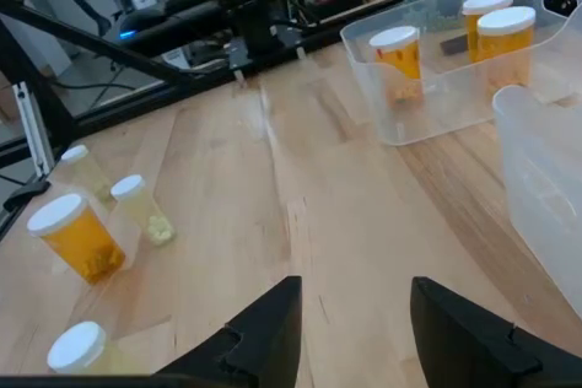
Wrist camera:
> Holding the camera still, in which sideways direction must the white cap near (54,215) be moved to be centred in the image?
right
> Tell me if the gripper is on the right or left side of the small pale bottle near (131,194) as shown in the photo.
right
